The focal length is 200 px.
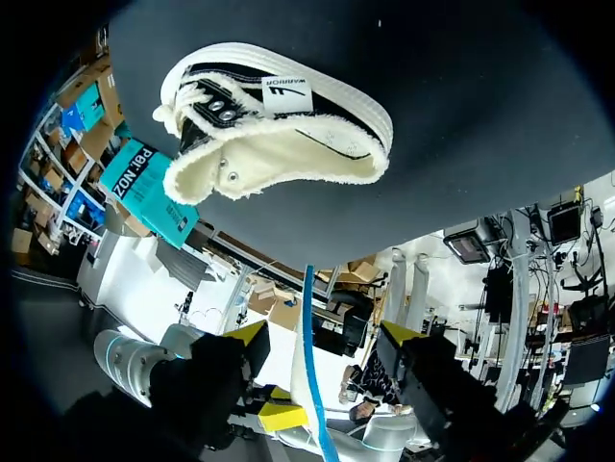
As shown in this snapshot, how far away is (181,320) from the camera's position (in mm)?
1414

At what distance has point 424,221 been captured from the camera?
25.0cm

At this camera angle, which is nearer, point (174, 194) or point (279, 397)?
point (174, 194)

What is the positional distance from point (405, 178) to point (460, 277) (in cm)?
211.5

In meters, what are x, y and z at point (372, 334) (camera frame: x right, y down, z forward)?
(0.660, 1.132, 2.351)

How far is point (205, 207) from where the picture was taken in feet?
1.778

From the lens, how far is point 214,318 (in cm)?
267.7

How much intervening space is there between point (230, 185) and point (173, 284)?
339.6 cm

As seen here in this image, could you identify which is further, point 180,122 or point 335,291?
point 335,291

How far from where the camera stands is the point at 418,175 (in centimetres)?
18.9

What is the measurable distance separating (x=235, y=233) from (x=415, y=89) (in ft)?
2.196

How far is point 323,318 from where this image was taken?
2961 mm

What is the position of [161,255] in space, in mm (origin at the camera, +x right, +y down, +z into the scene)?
(-2549, 156, 2505)

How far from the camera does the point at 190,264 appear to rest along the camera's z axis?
265.2 cm

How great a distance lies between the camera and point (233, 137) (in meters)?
0.100

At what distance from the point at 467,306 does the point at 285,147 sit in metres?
3.191

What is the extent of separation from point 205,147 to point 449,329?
4.439m

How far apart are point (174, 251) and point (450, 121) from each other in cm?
344.0

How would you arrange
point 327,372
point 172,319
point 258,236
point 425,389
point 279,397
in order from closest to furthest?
1. point 425,389
2. point 279,397
3. point 258,236
4. point 172,319
5. point 327,372

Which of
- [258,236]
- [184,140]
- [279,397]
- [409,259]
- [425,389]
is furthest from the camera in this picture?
[409,259]

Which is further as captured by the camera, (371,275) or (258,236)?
(371,275)

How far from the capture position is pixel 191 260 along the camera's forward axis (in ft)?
8.746

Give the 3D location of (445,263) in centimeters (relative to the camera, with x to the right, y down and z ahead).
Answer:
(118.0, 16.5, 164.9)
